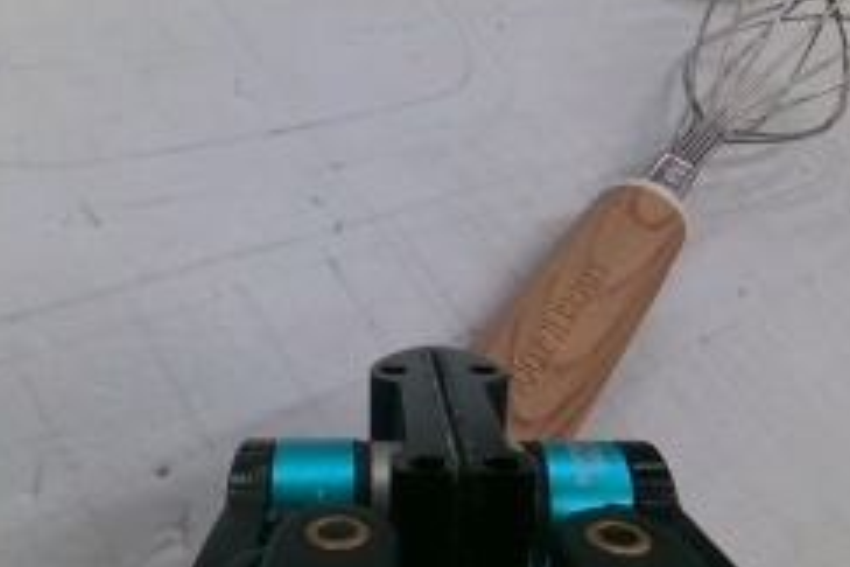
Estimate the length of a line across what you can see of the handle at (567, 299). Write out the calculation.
Real span ≈ 2.1 cm
Edge pixels: (534, 277), (627, 339)
Apparent span = √((627 - 534)² + (339 - 277)²) = 112 px
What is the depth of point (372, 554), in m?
0.066
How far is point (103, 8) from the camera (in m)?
0.152
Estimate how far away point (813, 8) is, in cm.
32.2
